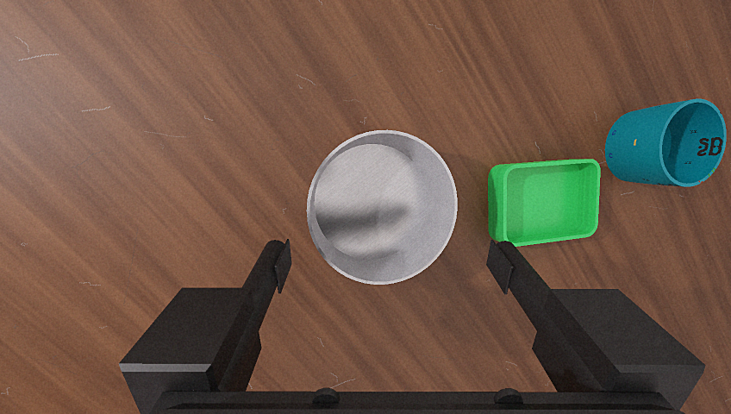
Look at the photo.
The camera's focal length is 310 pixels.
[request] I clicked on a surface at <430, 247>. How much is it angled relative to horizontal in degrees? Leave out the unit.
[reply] 83
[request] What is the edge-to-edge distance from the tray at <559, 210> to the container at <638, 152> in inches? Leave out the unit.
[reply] 0.8
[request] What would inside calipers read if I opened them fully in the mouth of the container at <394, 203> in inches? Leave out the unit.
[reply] 2.7
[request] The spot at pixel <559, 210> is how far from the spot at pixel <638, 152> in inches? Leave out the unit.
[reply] 2.0
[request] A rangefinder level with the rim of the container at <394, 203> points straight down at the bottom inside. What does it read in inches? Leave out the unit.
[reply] 1.0
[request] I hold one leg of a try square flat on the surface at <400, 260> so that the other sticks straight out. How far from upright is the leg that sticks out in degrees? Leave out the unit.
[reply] 83
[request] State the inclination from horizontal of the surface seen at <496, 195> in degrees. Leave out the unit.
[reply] 90
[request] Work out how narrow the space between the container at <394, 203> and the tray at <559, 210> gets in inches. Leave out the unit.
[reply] 1.5
